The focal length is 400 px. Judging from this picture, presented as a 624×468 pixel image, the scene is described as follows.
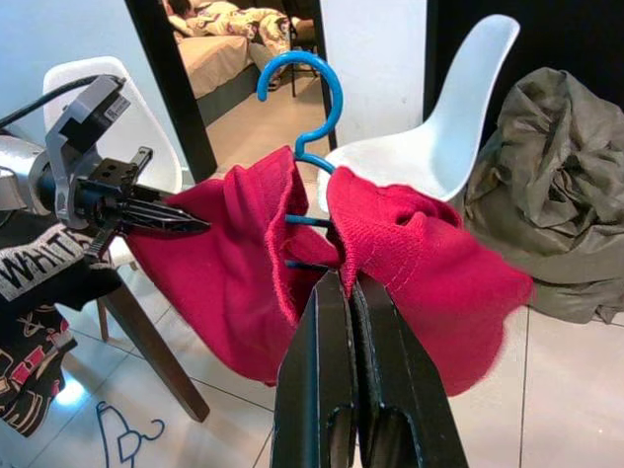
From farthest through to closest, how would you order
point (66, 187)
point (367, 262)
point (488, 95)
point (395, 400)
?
point (488, 95) > point (66, 187) > point (367, 262) > point (395, 400)

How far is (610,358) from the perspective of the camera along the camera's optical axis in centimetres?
98.8

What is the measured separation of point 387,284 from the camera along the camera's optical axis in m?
0.114

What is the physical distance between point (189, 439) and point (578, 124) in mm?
1240

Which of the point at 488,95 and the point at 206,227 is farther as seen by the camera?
the point at 488,95

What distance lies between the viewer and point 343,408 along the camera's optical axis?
64mm

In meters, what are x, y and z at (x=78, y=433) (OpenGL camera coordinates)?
(-0.646, -0.553, -1.109)

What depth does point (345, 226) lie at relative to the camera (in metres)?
0.109

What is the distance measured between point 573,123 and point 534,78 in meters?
0.173

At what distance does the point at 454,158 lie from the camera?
964mm

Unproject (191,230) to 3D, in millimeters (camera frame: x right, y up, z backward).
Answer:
(-94, 3, -310)

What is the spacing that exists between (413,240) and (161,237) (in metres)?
0.261

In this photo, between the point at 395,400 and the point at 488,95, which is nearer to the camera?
the point at 395,400

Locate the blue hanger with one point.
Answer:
[337, 97]

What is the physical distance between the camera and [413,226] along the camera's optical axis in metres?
0.122

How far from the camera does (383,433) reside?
0.066m

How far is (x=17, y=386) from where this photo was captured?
56.8cm

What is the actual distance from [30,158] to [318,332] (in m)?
0.342
